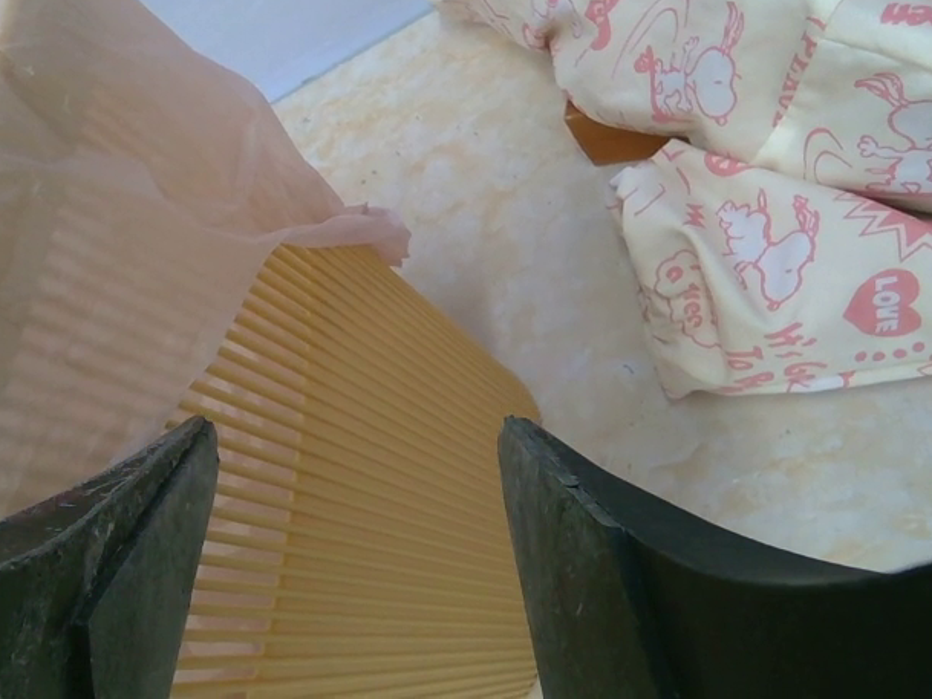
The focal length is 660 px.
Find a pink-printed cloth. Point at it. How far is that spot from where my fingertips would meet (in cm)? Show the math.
Where the fingertips would meet: at (360, 427), depth ≈ 14.9 cm
Pink-printed cloth: at (813, 292), depth ≈ 24.2 cm
Forward = object depth - fingertip depth = 24.2 - 14.9 = 9.3 cm
Right of the fingertips ≈ 16.5 cm
Down from the fingertips ≈ -3.7 cm
Total distance = √(forward² + right² + down²) = √(9.3² + 16.5² + (-3.7)²) = 19.3 cm
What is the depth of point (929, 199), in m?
0.243
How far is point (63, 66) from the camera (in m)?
0.134
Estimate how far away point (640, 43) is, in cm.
30.3
